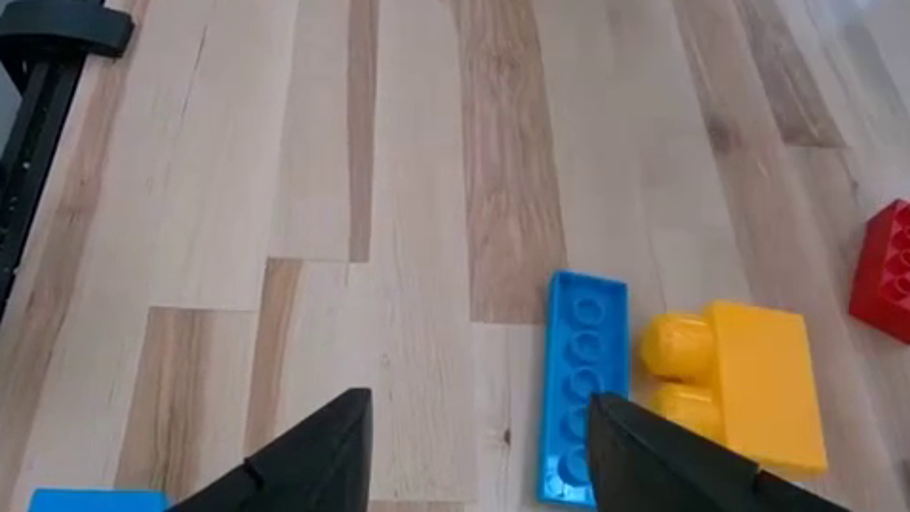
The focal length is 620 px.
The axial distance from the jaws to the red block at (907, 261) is 7.0 in.
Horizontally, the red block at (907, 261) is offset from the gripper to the right.
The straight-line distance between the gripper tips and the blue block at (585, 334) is 6.1 in.
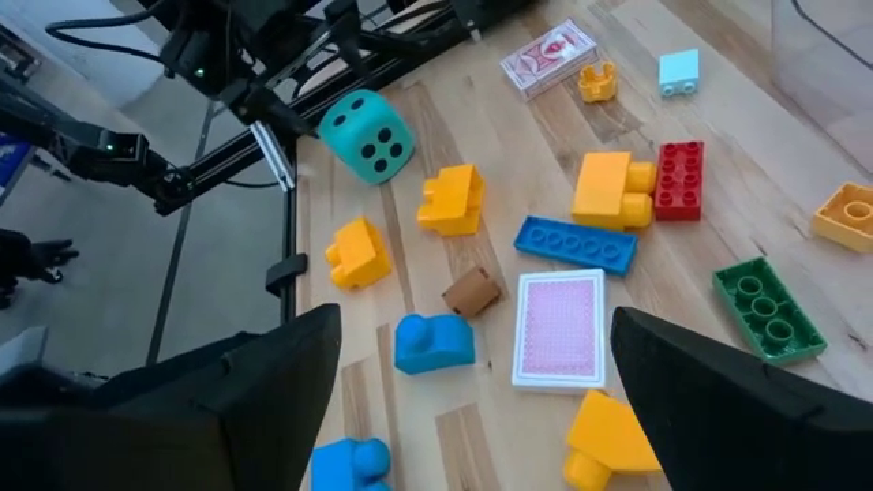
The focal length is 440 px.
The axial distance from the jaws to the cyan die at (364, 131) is 15.9 in.
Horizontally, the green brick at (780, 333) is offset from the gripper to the right.
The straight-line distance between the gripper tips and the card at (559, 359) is 9.1 in.
